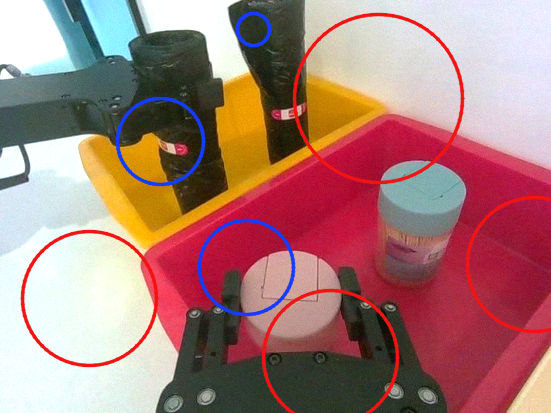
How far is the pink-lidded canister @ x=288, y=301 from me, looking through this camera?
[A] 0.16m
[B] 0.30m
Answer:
[A]
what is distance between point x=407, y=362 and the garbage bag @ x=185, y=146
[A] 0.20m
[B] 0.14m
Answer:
[A]
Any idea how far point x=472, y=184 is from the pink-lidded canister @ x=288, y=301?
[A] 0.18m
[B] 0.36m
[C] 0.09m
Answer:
[A]
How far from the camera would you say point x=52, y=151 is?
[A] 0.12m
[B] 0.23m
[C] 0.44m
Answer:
[C]
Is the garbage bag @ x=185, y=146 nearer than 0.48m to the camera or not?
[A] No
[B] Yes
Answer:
[B]
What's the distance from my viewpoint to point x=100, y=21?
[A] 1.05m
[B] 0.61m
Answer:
[A]
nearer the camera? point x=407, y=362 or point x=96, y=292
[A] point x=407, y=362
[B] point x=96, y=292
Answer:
[A]
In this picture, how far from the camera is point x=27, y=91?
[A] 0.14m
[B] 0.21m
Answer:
[B]
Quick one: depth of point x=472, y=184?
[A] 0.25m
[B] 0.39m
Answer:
[A]
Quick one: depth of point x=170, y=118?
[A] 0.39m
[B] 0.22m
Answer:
[B]
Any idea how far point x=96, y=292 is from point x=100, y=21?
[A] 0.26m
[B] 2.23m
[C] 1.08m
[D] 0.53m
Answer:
[C]
